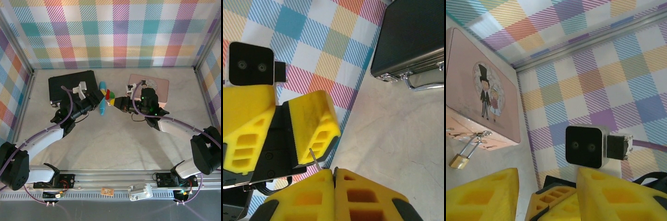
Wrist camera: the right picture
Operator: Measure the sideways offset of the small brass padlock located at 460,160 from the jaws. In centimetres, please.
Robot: 16.3 cm to the left
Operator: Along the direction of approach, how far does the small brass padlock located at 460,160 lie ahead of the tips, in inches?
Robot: 8.1 in
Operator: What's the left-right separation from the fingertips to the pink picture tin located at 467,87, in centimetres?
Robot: 14.1 cm to the left
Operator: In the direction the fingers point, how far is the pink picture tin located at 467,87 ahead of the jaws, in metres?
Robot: 0.250 m
